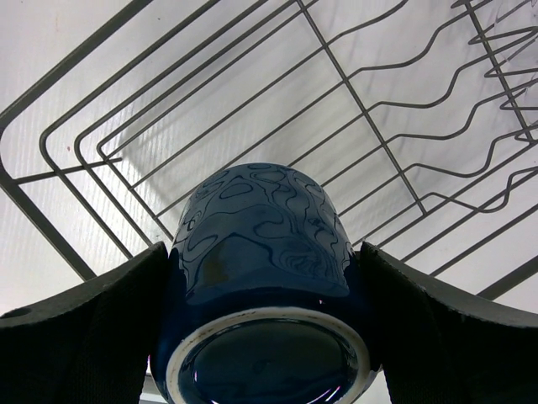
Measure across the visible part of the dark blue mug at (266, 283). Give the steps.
Actual span ≈ 6.7 cm
Opposite edges: (169, 283), (363, 283)
Span in pixels = 363 − 169 = 194 px
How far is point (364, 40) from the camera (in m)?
0.27
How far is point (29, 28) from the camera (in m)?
0.25
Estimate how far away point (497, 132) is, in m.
0.30
